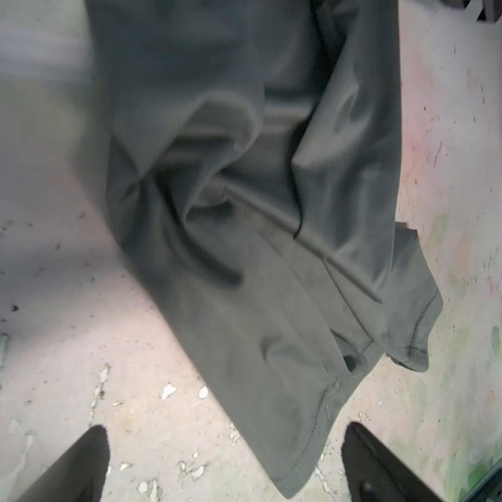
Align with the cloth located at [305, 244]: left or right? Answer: right
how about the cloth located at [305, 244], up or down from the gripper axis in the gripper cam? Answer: up
